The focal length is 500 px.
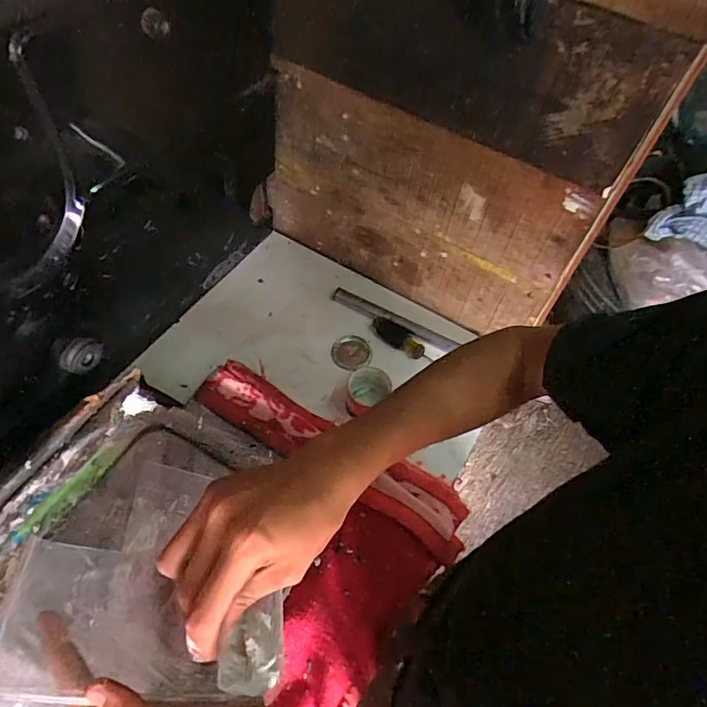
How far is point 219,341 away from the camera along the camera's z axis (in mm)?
875

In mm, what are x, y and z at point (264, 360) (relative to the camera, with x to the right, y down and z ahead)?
(-154, 13, 860)

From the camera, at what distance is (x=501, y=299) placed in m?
0.834

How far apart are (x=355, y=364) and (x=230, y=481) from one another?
1.882 ft

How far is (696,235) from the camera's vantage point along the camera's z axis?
1.230 meters

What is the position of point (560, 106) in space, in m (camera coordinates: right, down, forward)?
(0.242, -0.288, 0.580)

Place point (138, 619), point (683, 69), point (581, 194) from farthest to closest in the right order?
1. point (581, 194)
2. point (683, 69)
3. point (138, 619)

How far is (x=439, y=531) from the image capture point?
2.370ft

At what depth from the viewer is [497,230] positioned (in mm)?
745

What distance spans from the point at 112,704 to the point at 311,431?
51.5cm

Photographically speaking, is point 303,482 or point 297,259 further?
point 297,259

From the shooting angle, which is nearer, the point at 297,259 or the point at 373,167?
the point at 373,167

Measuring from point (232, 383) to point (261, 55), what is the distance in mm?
490

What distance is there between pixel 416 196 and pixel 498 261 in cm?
16.4

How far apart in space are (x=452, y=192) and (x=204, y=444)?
51.5 cm

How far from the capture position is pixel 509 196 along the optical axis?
69.6cm

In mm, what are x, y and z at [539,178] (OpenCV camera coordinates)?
(245, -231, 655)

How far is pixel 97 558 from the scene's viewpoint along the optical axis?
312 mm

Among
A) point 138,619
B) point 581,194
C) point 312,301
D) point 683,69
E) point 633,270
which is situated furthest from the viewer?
point 633,270

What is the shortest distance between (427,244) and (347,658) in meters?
0.623

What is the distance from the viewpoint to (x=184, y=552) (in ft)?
0.963

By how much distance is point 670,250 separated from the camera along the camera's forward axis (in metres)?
1.261

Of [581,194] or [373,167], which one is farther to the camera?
[373,167]
